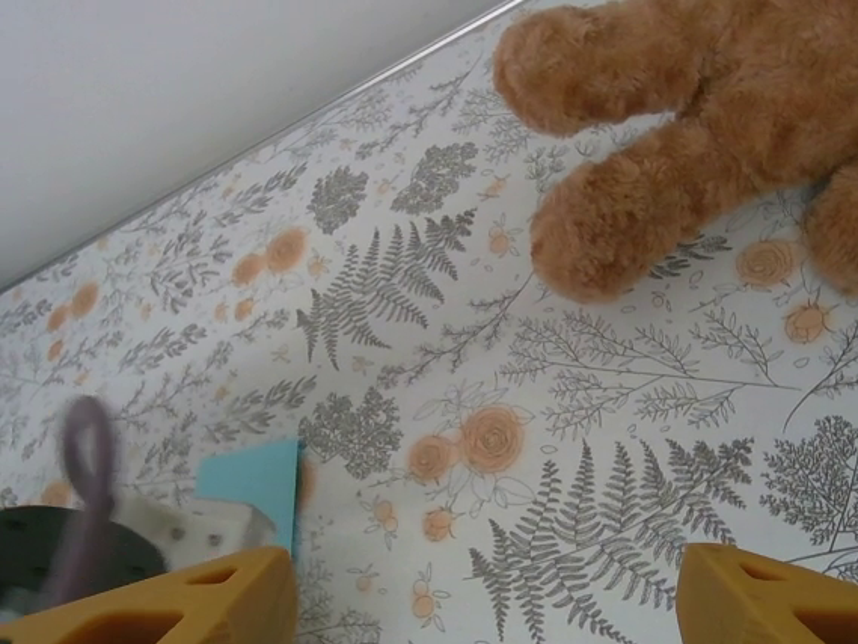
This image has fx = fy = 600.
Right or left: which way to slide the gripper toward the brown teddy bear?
right
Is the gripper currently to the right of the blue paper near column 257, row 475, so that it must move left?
yes
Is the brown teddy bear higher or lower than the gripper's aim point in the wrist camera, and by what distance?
up: 6.3 centimeters
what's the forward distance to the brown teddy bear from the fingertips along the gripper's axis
21.4 centimeters
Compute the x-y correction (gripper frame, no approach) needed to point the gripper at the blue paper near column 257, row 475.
left: 15.7 centimeters, down: 18.0 centimeters
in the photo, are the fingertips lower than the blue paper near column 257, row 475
yes
